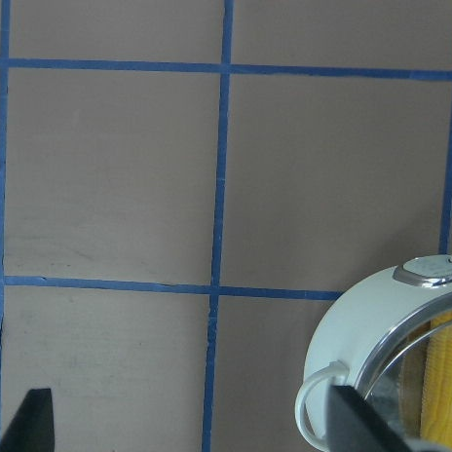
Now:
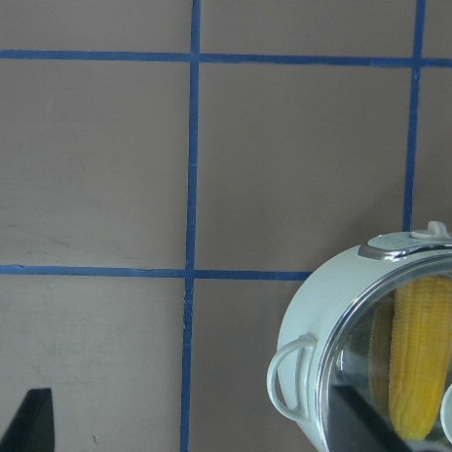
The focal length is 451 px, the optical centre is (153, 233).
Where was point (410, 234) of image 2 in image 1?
[449, 258]
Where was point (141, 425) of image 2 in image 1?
[162, 442]
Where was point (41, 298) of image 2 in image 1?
[63, 311]
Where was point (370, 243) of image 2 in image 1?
[406, 266]
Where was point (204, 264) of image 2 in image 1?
[229, 281]
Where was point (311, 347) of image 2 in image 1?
[342, 376]
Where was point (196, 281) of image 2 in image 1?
[221, 297]
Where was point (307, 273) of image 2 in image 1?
[338, 293]
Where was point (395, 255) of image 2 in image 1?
[434, 283]
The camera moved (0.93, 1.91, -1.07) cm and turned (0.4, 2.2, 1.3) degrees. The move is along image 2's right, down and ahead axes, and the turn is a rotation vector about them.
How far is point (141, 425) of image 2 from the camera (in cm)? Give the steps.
Same point in image 1: (162, 442)
Lens distortion: small
Without the rotation = (162, 442) rotated by (-0.4, -2.2, -1.3) degrees = (149, 446)
Shift in y = 446 − 425 = 21 px
Pixels from centre = 446 − 233 = 213 px
Depth = (focal length × move down − pixels from centre × move ahead) ÷ shift = (451 × 1.91 − 213 × (-1.07)) ÷ 21 = (861.41 − (-227.91)) ÷ 21 = 1089.32 ÷ 21 = 51.9 cm
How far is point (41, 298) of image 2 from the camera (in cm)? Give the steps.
Same point in image 1: (63, 311)
Lens distortion: small
Without the rotation = (63, 311) rotated by (-0.4, -2.2, -1.3) degrees = (47, 317)
Shift in y = 317 − 298 = 19 px
Pixels from centre = 317 − 233 = 84 px
Depth = (focal length × move down − pixels from centre × move ahead) ÷ shift = (451 × 1.91 − 84 × (-1.07)) ÷ 19 = (861.41 − (-89.88)) ÷ 19 = 951.29 ÷ 19 = 50.1 cm
